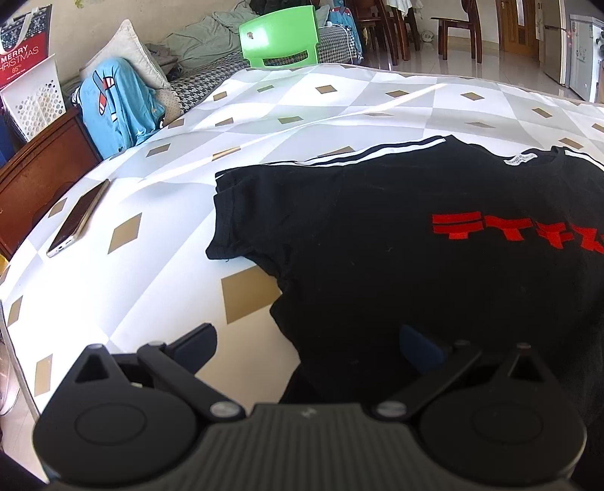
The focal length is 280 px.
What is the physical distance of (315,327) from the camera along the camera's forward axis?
16.4 centimetres

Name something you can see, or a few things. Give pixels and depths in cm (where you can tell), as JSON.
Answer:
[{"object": "wooden cabinet", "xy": [41, 170]}, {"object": "patterned tabletop", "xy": [170, 264], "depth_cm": 22.7}, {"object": "black T-shirt", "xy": [396, 234], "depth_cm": 19.9}, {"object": "green chair", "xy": [281, 38], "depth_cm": 71.0}, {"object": "phone", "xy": [77, 219], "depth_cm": 30.3}]

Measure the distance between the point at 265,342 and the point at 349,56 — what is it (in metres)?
1.93

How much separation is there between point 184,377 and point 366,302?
0.394 ft

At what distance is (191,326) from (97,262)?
0.16m

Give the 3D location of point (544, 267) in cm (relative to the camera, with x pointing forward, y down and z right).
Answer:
(14.5, 0.6, 16.6)

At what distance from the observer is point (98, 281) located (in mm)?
223

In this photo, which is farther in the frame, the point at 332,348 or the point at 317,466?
the point at 332,348

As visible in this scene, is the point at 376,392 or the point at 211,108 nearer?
the point at 376,392

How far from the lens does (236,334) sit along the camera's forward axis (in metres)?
0.18

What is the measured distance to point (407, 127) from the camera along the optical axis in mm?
332

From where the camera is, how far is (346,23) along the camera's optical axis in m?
1.39

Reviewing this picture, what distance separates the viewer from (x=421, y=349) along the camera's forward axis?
111 millimetres

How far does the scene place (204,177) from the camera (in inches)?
12.34

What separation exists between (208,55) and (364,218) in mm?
1443

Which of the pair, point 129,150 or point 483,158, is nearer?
point 483,158

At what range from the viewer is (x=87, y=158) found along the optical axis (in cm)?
67.1

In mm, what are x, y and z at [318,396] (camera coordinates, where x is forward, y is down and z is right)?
(133, 71, 5)
